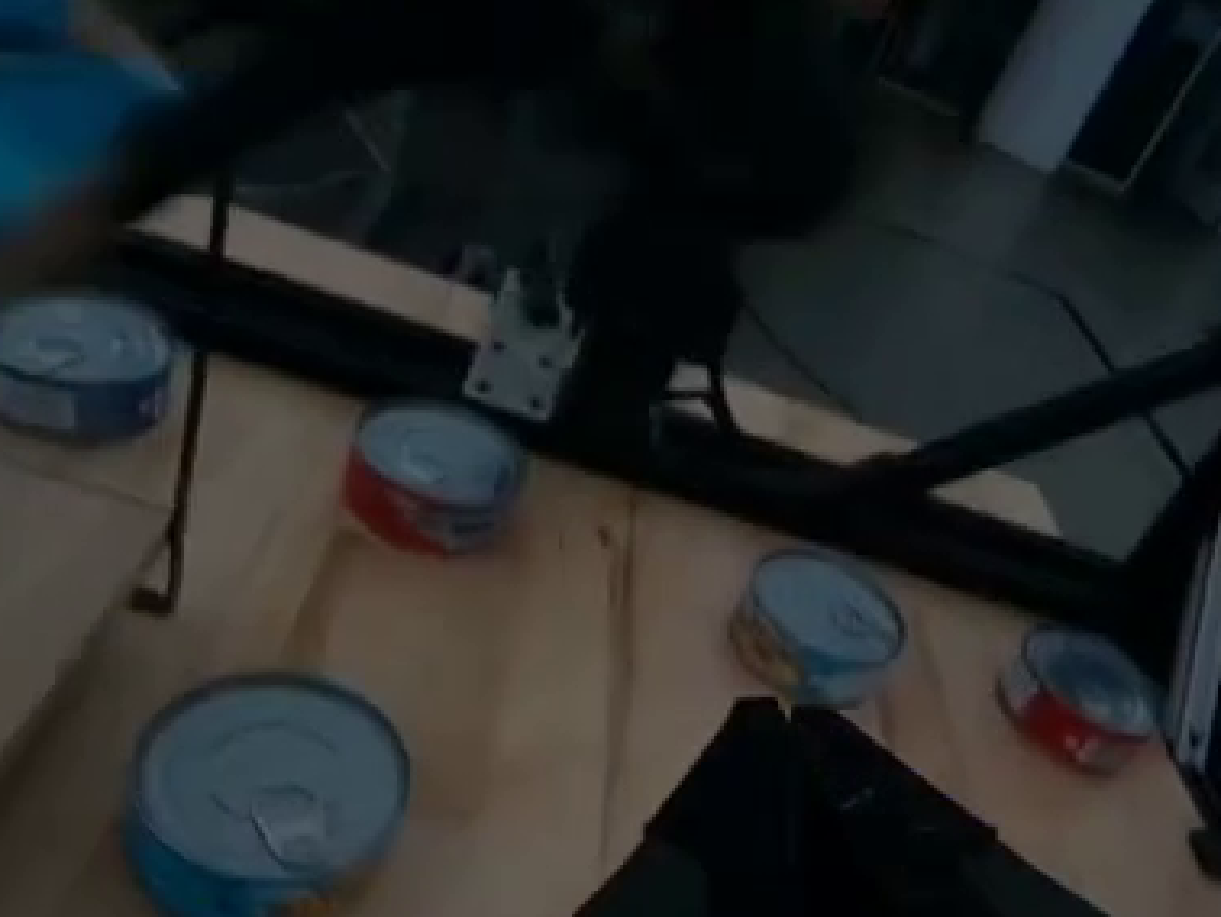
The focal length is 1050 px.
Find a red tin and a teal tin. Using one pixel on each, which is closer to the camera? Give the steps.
Red tin: pixel (437, 476), depth ≈ 49.4 cm
Teal tin: pixel (266, 805), depth ≈ 32.6 cm
Comparison: 32.6 < 49.4
Answer: teal tin
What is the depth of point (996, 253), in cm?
433.1
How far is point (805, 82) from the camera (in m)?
0.163
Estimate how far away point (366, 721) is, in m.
0.364
